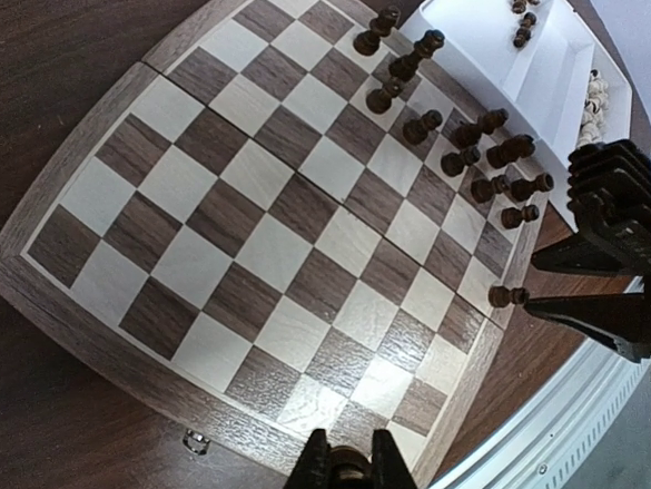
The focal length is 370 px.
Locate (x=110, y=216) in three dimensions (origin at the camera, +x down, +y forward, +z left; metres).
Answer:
(-0.014, 0.165, 0.106)

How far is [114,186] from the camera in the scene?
0.167 m

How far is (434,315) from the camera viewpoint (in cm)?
21.7

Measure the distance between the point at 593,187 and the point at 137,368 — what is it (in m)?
0.203

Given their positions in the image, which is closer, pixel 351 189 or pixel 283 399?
pixel 283 399

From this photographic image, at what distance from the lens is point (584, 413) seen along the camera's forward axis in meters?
0.293

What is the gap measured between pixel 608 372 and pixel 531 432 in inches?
5.59

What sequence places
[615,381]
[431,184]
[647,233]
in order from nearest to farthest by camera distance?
1. [647,233]
2. [431,184]
3. [615,381]

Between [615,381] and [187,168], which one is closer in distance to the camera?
[187,168]

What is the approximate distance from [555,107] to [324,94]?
281 millimetres

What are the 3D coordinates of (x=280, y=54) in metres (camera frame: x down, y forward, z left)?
(-0.115, 0.207, 0.028)

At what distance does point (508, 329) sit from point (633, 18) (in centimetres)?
66.8

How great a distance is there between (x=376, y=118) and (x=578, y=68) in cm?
33.3

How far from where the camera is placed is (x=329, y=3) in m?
0.226

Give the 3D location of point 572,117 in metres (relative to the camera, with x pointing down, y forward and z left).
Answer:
(-0.134, 0.315, -0.254)

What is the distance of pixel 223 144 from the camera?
18.8 centimetres

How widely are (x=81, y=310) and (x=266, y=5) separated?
0.687 ft

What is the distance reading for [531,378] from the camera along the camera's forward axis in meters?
0.273

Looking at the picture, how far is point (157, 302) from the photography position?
6.60 inches

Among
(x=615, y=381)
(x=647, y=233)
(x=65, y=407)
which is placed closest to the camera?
(x=647, y=233)

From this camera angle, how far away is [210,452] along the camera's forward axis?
186mm

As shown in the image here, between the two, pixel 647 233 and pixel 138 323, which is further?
pixel 138 323

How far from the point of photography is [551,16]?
14.23 inches
